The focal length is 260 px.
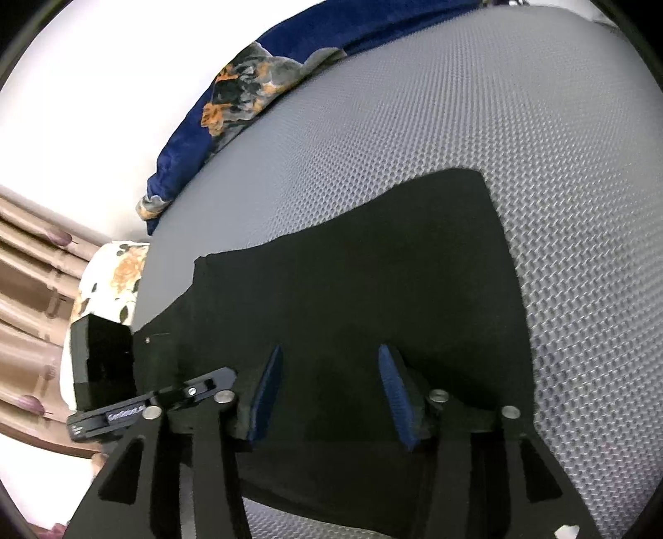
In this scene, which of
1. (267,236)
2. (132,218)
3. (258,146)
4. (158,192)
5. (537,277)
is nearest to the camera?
(537,277)

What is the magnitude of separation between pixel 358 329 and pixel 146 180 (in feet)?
2.625

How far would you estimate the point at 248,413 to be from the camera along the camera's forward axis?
6.9 cm

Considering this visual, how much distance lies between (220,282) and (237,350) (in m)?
0.076

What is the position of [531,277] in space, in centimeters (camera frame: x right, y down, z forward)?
(10.3, -0.1, 10.1)

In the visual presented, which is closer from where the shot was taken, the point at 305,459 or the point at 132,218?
the point at 305,459

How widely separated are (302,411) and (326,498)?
0.064m

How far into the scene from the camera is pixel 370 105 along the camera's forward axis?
21.8cm

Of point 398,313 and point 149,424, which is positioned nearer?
point 149,424

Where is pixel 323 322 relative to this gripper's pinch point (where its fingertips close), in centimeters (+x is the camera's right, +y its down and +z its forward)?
(-0.6, -0.9, 3.5)

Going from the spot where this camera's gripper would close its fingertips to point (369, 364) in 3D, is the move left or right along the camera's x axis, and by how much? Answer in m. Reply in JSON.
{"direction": "right", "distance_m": 0.021}

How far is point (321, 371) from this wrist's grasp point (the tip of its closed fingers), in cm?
3.4

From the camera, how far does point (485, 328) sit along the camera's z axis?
4.20 inches

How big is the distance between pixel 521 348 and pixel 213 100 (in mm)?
538

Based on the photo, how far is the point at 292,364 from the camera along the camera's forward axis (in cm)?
16.8

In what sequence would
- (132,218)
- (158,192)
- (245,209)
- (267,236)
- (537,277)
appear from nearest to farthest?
(537,277), (267,236), (245,209), (158,192), (132,218)

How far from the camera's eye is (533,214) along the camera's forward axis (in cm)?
10.7

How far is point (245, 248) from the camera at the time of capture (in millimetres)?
262

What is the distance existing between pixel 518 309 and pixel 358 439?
11.3 cm

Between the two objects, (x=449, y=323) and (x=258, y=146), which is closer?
(x=449, y=323)

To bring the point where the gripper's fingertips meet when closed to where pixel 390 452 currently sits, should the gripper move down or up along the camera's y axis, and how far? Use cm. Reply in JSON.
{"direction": "down", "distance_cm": 5.6}

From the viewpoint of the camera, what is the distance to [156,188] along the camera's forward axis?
50.1cm

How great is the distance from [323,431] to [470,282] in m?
0.124

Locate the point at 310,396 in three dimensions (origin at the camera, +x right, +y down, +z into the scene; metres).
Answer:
(-0.013, 0.075, 0.154)

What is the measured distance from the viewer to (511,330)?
0.099 meters

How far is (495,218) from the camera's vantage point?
120 millimetres

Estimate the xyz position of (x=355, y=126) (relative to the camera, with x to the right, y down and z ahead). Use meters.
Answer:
(0.025, -0.154, 0.221)
